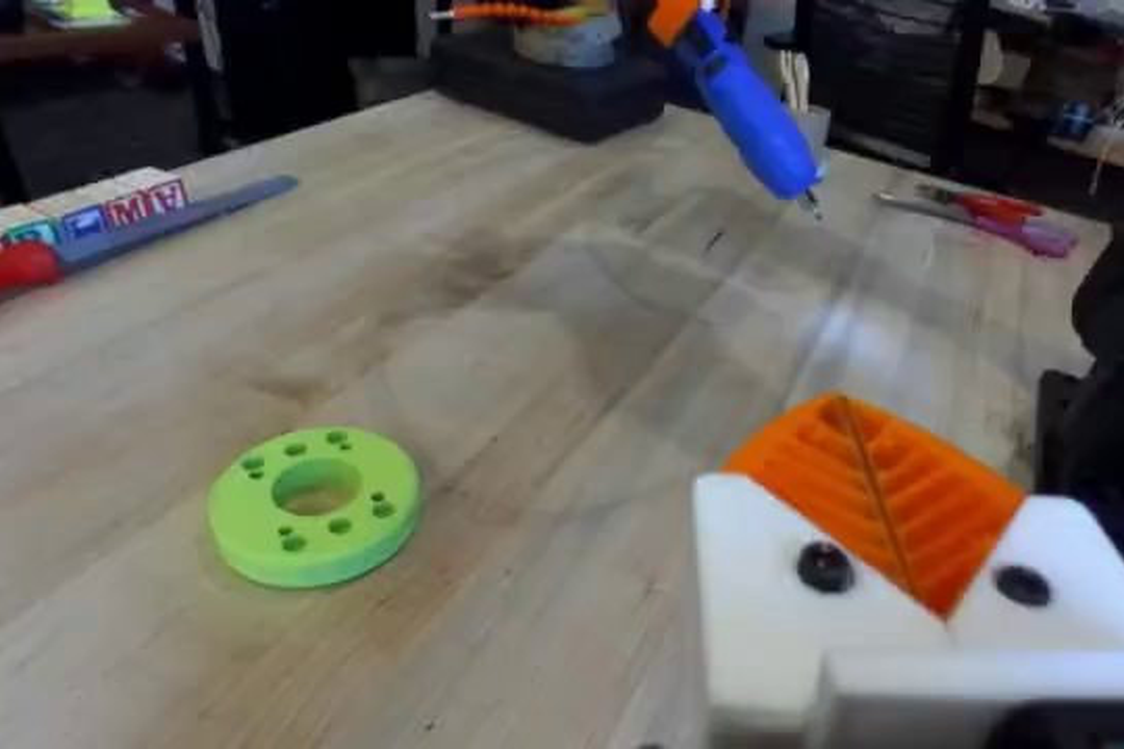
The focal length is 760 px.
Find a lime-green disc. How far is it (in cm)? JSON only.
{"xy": [315, 498], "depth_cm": 36.2}
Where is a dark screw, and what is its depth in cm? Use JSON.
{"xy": [823, 562], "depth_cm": 11.1}
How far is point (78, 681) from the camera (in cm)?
28.1
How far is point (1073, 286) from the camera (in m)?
0.695
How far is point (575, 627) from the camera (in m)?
0.328
